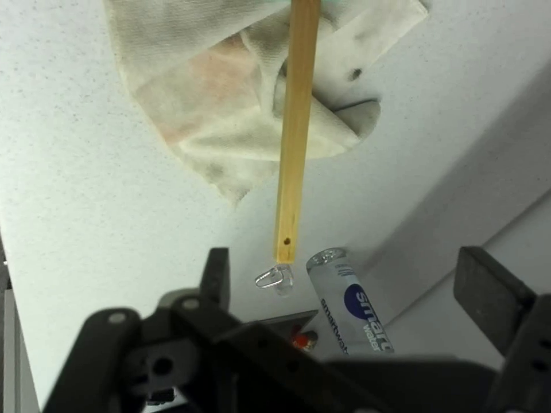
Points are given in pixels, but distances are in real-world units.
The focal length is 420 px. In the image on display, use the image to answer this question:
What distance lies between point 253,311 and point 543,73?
24.99 inches

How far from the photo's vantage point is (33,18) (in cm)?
27.8

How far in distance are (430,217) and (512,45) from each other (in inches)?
12.01

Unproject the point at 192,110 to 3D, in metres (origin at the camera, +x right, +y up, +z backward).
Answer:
(-0.077, 0.088, -0.385)

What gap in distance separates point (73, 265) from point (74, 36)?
316 millimetres

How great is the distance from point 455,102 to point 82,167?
432 mm

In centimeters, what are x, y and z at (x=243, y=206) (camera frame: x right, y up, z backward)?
(-4.2, 0.0, -54.7)

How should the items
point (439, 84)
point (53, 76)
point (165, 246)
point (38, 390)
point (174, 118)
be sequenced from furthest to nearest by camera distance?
point (38, 390)
point (165, 246)
point (439, 84)
point (174, 118)
point (53, 76)

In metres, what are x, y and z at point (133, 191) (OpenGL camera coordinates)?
(-0.154, 0.016, -0.449)

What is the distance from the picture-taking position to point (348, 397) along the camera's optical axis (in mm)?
74

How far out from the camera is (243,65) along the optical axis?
1.188ft

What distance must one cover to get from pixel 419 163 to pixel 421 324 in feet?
1.05

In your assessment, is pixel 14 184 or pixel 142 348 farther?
pixel 14 184

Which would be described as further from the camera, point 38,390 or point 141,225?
point 38,390

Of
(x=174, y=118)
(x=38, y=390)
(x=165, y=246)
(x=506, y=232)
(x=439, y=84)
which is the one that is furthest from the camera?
(x=38, y=390)

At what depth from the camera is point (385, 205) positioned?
0.68m

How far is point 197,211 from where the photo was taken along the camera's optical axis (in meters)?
0.52

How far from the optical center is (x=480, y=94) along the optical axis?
52.4 cm

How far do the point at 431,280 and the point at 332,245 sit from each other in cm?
17.8

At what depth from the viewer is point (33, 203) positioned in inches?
16.19

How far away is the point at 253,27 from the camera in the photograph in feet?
1.08

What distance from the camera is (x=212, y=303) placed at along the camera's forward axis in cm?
11.5
